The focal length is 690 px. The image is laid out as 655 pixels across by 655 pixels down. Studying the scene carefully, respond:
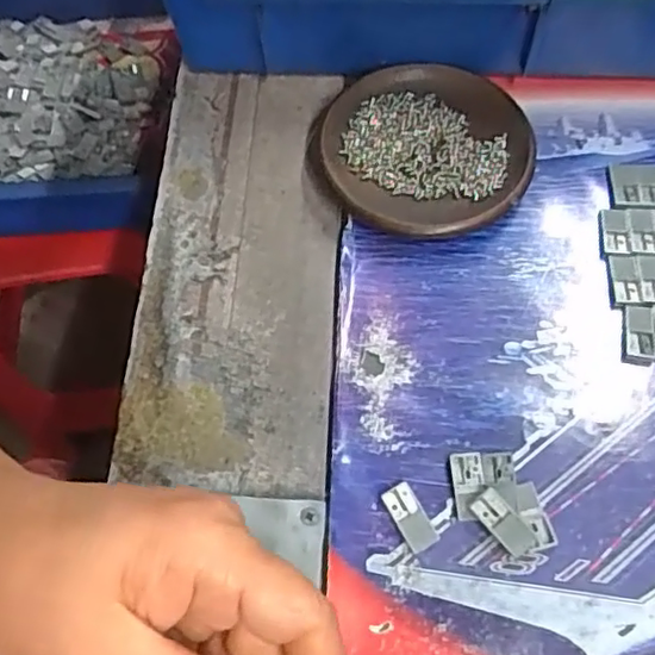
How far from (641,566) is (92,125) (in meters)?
0.545

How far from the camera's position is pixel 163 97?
25.17 inches

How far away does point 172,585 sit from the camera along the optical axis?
0.609ft

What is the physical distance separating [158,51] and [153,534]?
591mm

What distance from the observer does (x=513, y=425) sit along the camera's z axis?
1.027 feet

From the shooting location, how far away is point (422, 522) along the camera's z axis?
0.957 feet

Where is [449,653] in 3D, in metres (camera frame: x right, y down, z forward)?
(0.048, 0.129, 0.273)

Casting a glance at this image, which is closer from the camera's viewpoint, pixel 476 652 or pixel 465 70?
pixel 476 652

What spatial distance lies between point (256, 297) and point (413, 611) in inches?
6.49

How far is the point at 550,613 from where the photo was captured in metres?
0.278

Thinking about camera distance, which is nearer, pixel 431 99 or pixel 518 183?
pixel 518 183

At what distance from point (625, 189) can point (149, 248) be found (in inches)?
10.02

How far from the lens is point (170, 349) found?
1.115 ft

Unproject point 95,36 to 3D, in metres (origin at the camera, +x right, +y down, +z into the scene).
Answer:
(-0.227, -0.286, 0.678)

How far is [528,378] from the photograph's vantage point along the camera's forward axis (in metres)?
0.324

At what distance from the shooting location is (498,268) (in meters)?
0.350

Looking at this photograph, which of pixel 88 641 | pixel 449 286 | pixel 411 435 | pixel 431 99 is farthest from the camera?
pixel 431 99

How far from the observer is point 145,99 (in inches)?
25.15

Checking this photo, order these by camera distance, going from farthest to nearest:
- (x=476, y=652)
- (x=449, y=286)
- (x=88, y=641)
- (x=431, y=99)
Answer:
(x=431, y=99) → (x=449, y=286) → (x=476, y=652) → (x=88, y=641)

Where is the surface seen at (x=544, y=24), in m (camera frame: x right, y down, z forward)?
(0.111, -0.155, 0.354)

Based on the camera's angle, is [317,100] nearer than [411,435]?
No

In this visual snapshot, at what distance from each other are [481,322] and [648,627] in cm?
14.7

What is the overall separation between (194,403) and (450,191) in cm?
17.2
